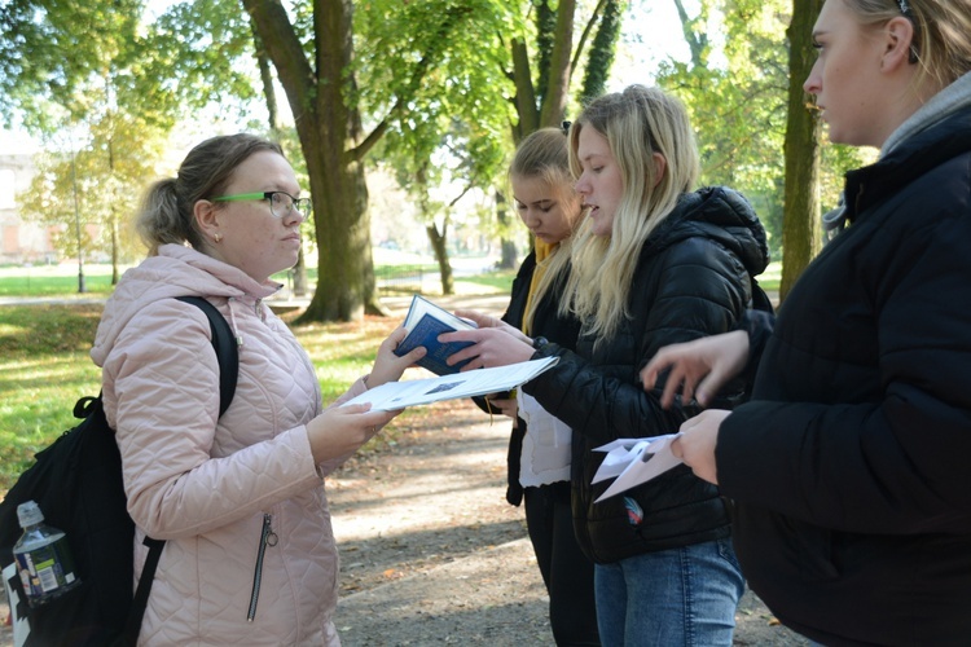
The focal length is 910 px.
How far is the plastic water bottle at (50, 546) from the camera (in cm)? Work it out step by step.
Edges: (26, 501), (57, 598)
Actual size ≈ 25.0 cm
Apparent size = √((57 − 26)² + (598 − 501)²) = 102 px
Depth = focal length × actual size ÷ apparent size = 910 × 25.0 ÷ 102 = 223.0 cm
